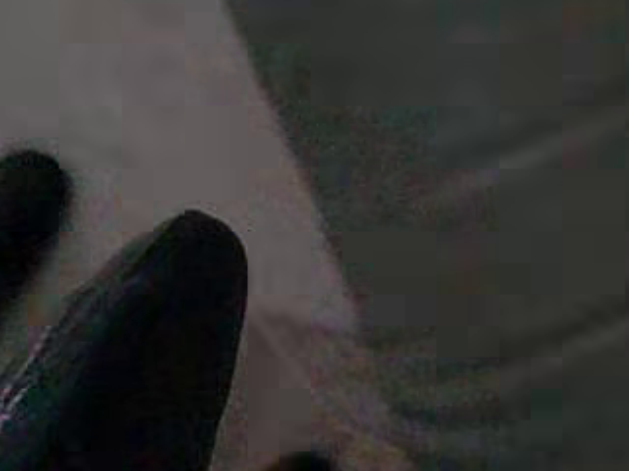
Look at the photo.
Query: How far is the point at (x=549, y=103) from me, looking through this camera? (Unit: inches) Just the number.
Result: 7.4
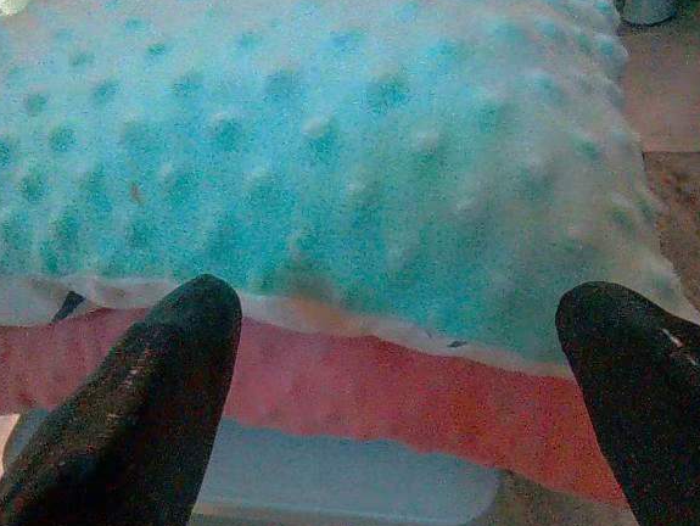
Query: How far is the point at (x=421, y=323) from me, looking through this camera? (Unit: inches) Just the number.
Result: 5.2
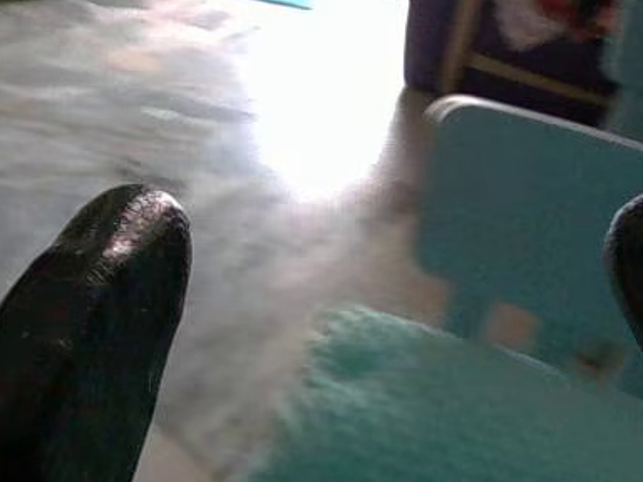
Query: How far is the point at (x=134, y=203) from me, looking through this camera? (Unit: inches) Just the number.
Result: 3.9
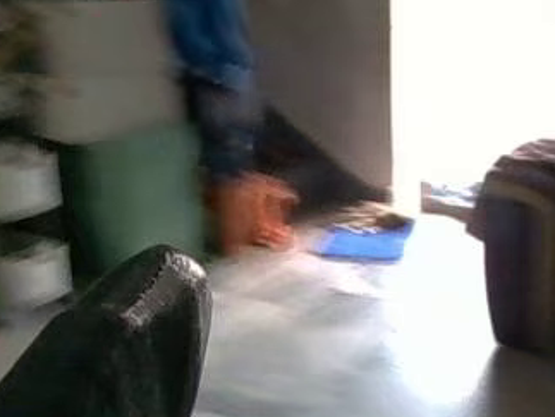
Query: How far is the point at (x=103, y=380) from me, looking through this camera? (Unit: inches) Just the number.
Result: 2.8
